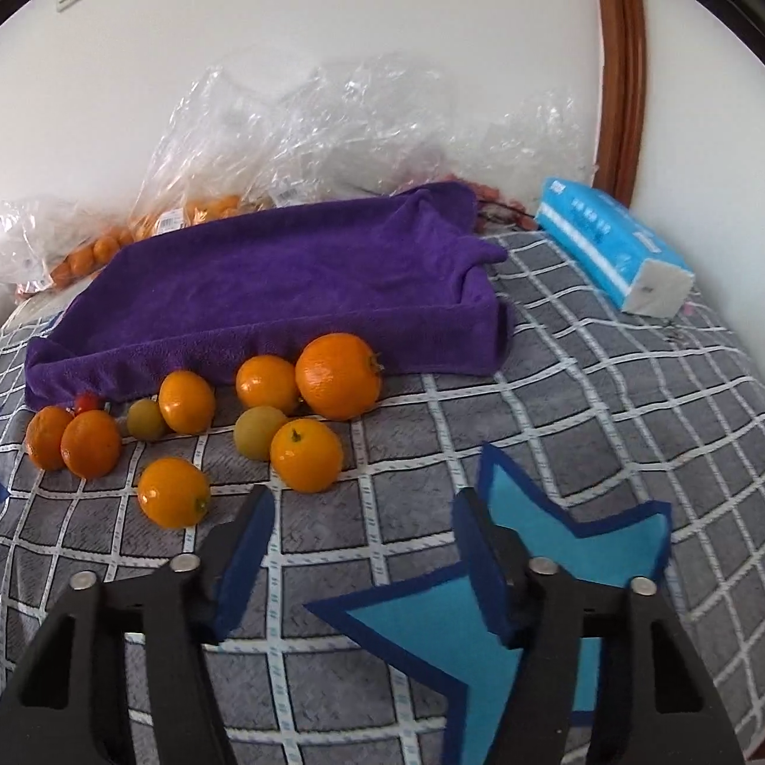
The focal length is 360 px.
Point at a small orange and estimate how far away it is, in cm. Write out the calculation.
Location: (304, 447)
Edges: (280, 428), (333, 481)
Apparent span = sqrt((333 - 280)**2 + (481 - 428)**2) = 75 px
True span ~ 3.2 cm
Depth = focal length * true span / apparent span = 360 * 3.2 / 75 = 15.4 cm
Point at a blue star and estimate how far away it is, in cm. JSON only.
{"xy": [425, 625], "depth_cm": 11.3}
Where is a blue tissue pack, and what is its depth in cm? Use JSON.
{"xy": [625, 259], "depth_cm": 21.0}
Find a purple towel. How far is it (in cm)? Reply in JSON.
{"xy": [389, 272], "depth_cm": 27.5}
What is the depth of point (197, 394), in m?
0.178
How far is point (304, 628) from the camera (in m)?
0.114
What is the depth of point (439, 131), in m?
0.276
